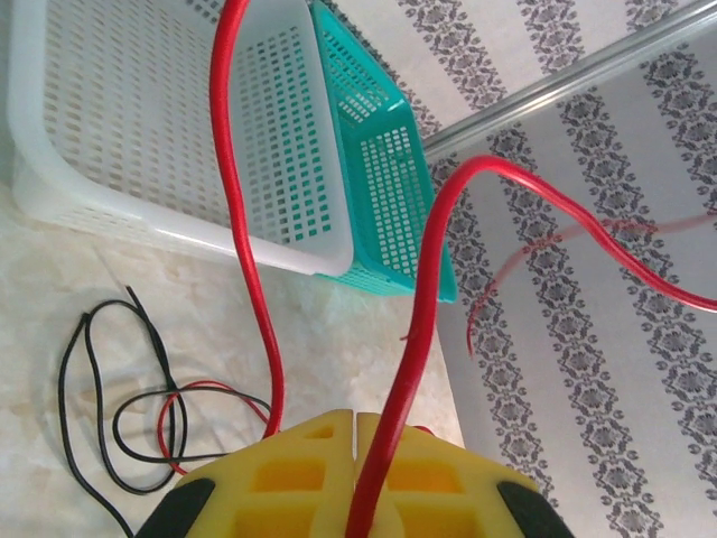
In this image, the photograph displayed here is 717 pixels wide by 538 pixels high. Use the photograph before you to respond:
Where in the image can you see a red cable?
[431,258]

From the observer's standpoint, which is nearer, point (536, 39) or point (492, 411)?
point (536, 39)

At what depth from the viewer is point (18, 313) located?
0.838ft

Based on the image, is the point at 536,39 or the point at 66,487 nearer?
the point at 66,487

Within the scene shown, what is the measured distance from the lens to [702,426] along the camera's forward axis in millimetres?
620

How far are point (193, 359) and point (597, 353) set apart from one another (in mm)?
638

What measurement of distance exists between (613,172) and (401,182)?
36.8 centimetres

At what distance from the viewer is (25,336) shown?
0.835 feet

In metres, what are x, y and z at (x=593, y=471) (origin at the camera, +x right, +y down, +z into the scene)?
(0.380, 0.311, 0.684)

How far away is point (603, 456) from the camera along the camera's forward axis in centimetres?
67.9

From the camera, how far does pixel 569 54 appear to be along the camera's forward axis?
0.740 m

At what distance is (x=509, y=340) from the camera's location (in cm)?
78.6

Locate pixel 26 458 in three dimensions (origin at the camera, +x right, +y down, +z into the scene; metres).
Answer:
(-0.177, 0.101, 0.237)

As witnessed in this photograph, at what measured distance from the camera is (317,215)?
0.407m

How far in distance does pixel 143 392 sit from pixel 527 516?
0.303 metres

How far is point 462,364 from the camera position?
2.705ft

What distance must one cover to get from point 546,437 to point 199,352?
620mm

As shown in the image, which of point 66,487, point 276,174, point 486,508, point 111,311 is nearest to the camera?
point 486,508
